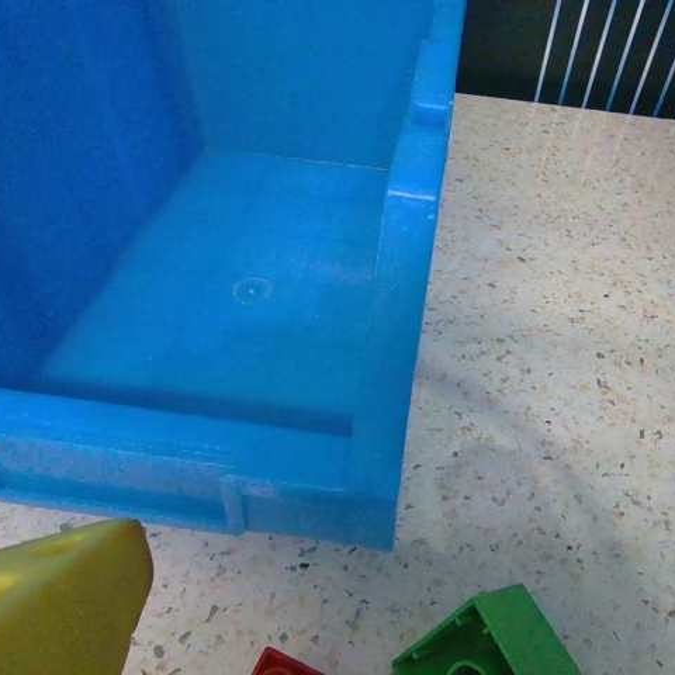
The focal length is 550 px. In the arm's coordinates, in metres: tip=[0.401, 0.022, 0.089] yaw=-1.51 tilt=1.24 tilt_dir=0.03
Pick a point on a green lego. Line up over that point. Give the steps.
Green lego: pixel (468, 636)
Spot straight below the gripper: (396, 661)
Gap right in the image ≈ 0.017 m
Gap up in the image ≈ 0.004 m
Image right, in the arm's axes = (cos(yaw), sin(yaw)) = (cos(-1.51), sin(-1.51)) = (0.061, -0.998)
Image up, in the arm's axes = (-sin(yaw), cos(yaw)) = (0.998, 0.061)
Move = gap right * image right + gap up * image up = 0.017 * (0.061, -0.998) + 0.004 * (0.998, 0.061) = (0.005, -0.017) m
Goal = tip + move = (0.401, 0.022) + (0.005, -0.017) = (0.406, 0.005) m
Length of the move = sqrt(0.005^2 + (-0.017)^2) = 0.018 m
Lined up before moving (within 0.02 m)? 0.018 < 0.02, so yes
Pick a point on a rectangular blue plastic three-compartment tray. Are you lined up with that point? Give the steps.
Rectangular blue plastic three-compartment tray: pixel (203, 179)
Spot straight below the gripper: (396, 661)
Gap right in the image ≈ -0.109 m
Gap up in the image ≈ 0.229 m
Image right, in the arm's axes = (cos(yaw), sin(yaw)) = (cos(-1.51), sin(-1.51)) = (0.061, -0.998)
Image up, in the arm's axes = (-sin(yaw), cos(yaw)) = (0.998, 0.061)
Move = gap right * image right + gap up * image up = -0.109 * (0.061, -0.998) + 0.229 * (0.998, 0.061) = (0.222, 0.123) m
Goal = tip + move = (0.401, 0.022) + (0.222, 0.123) = (0.623, 0.145) m
Length of the move = sqrt(0.222^2 + 0.123^2) = 0.254 m
Lined up (within 0.02 m)? 0.254 >= 0.02, so no
